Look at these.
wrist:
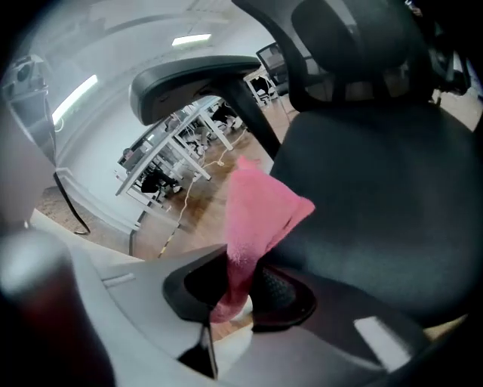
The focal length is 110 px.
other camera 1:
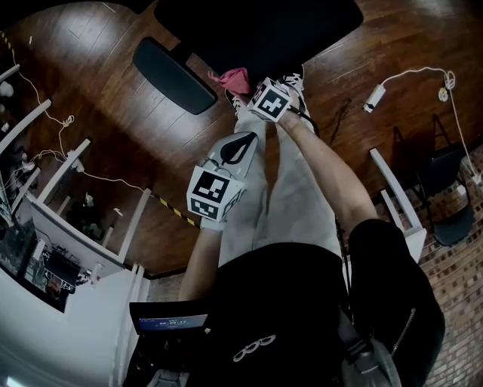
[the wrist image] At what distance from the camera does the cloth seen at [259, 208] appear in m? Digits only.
0.096
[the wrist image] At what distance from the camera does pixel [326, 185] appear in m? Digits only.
0.116
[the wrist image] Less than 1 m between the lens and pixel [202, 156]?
No.
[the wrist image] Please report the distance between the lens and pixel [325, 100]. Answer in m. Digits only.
0.222
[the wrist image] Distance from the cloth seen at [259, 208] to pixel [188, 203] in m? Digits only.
1.460
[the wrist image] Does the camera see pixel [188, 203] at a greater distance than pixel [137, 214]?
No.
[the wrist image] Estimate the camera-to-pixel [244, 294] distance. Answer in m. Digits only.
0.082
